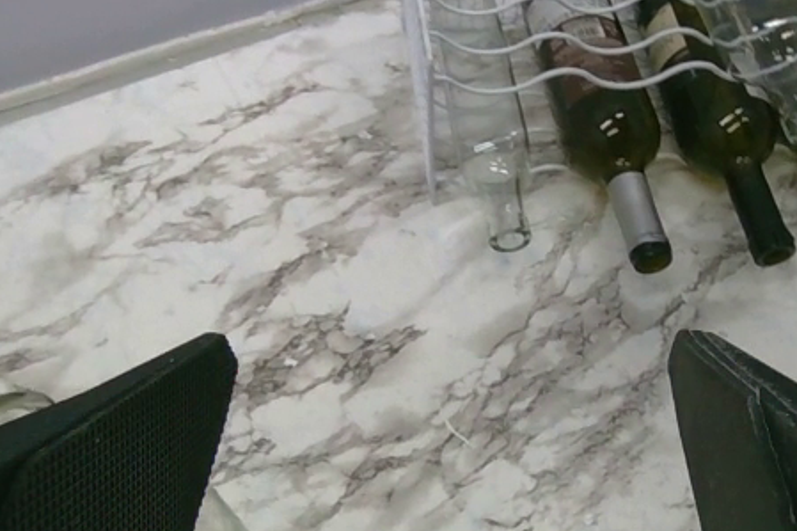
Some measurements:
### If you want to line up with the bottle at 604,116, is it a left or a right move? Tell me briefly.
With the gripper as reference, the bottle at 604,116 sits to the right.

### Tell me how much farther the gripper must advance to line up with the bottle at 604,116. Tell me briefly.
To be level with the bottle at 604,116, the gripper must still advance 34.8 centimeters.

